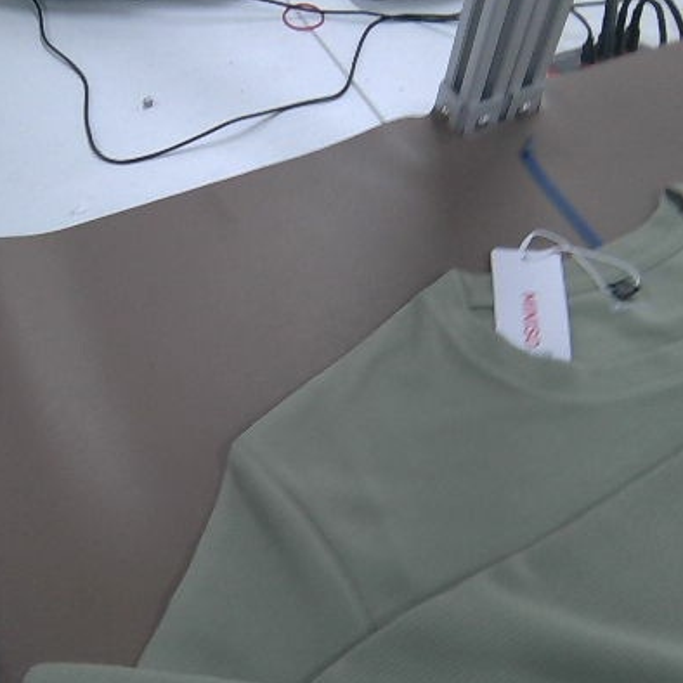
how wide would u say the tag at 527,278 is
1.7 inches.
In this picture, how far from the camera is the tag at 527,278?
18.7 inches.
